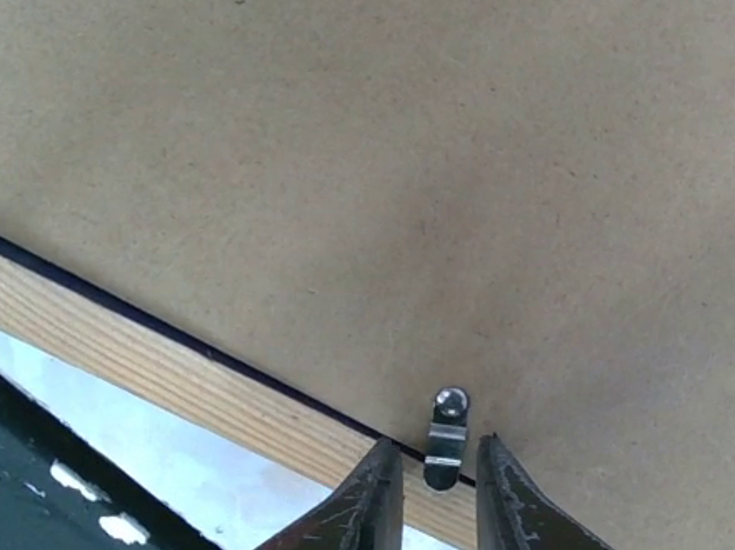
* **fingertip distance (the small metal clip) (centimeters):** 1.1
